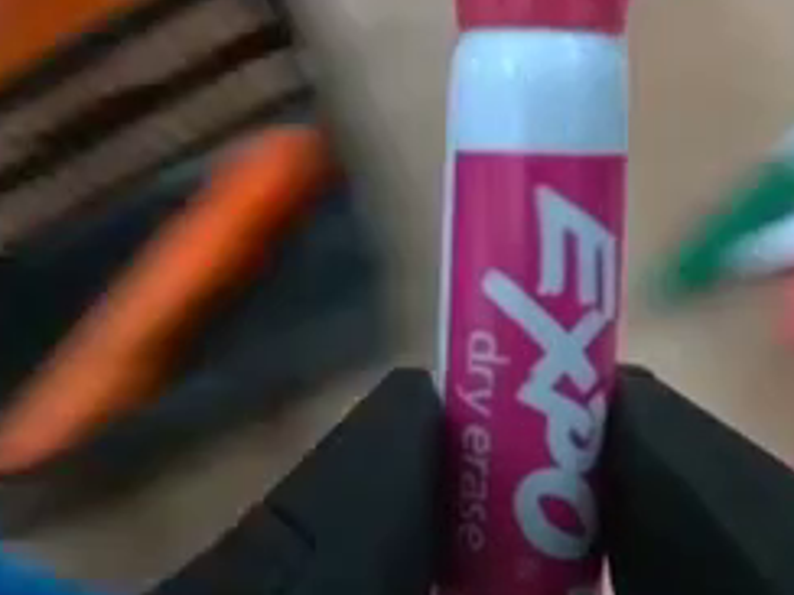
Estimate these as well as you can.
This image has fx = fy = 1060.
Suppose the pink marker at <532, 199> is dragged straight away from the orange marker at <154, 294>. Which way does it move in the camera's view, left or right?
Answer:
right
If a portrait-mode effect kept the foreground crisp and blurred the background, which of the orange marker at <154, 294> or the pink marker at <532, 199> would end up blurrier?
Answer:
the orange marker
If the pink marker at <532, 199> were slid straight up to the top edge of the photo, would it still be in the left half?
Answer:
no
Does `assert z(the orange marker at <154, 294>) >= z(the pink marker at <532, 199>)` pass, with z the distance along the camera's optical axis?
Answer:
yes
